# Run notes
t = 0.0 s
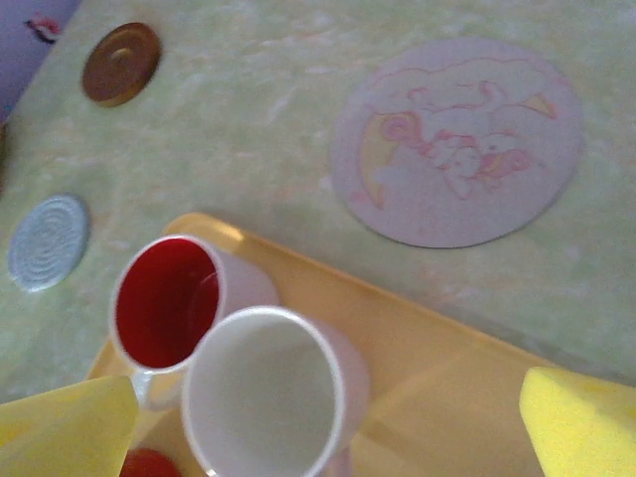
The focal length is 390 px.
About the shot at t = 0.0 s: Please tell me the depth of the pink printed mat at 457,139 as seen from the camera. 11.4 inches
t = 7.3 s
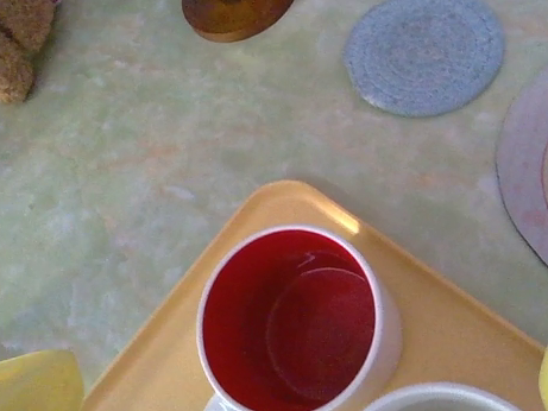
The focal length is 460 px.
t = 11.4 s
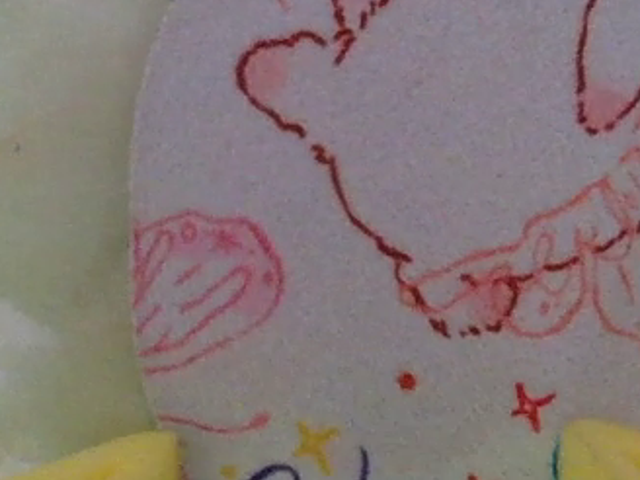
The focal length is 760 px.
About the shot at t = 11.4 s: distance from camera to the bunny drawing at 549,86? 3.3 inches
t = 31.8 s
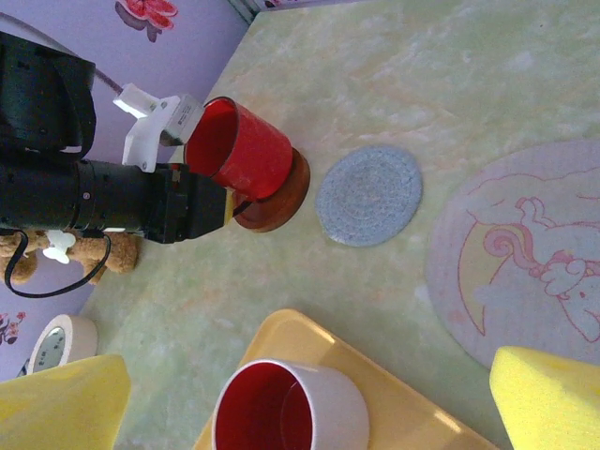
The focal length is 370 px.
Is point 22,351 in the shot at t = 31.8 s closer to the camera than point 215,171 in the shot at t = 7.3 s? No
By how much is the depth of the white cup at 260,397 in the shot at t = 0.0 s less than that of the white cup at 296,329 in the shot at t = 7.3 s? 1.7 inches
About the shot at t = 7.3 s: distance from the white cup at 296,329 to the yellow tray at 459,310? 3.6 inches
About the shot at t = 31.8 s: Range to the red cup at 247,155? 13.7 inches
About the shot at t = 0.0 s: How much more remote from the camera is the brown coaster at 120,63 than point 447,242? 7.1 inches
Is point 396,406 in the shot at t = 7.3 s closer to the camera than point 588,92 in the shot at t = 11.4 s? No
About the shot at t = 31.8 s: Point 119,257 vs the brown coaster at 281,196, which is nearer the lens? The brown coaster at 281,196
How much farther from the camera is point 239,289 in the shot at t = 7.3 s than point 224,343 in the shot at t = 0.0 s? 1.6 inches
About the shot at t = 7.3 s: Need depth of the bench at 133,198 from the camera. 14.4 inches
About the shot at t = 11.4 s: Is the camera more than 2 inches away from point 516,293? Yes
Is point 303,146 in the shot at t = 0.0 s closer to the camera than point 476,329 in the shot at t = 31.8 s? No
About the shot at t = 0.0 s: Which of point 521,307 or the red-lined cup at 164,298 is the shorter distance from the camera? Point 521,307
